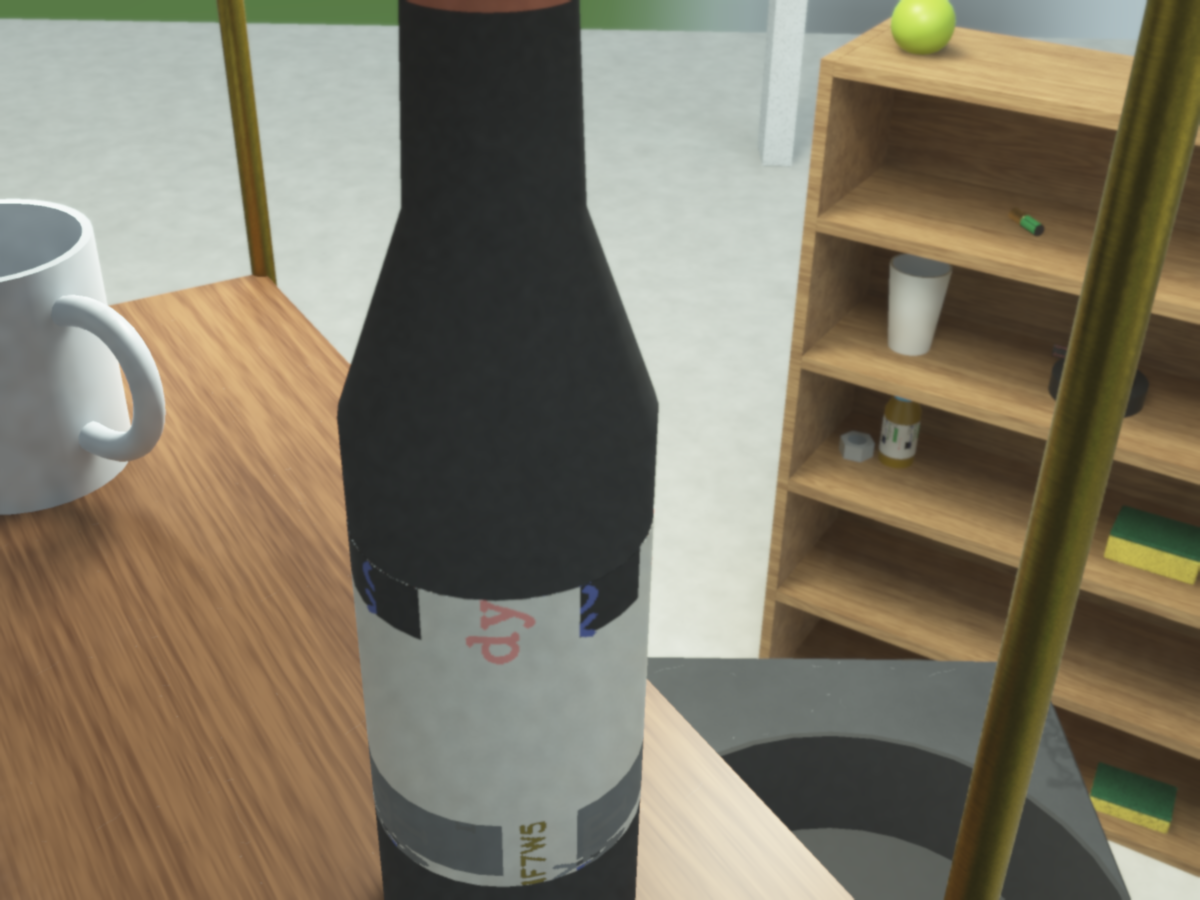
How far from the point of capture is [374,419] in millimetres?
237

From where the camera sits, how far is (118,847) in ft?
1.121

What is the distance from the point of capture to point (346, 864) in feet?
1.110

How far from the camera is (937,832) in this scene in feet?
2.258

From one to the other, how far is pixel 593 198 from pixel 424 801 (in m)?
3.251

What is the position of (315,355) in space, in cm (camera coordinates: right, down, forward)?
(-11.6, -3.9, 55.9)

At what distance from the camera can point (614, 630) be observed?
0.260 meters

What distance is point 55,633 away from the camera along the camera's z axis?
16.14 inches

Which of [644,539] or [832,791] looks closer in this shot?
[644,539]

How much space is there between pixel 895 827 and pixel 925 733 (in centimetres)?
8.3

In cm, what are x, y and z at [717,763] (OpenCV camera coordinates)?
(3.2, 8.4, 37.0)

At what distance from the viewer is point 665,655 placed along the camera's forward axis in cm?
198.2

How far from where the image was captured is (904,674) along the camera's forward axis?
0.807m

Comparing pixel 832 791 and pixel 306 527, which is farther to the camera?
pixel 832 791

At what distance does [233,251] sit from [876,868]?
107.45 inches

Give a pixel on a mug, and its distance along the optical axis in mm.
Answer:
[65,364], 447 mm

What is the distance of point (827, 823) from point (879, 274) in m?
1.148

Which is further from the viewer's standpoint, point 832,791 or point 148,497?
point 832,791
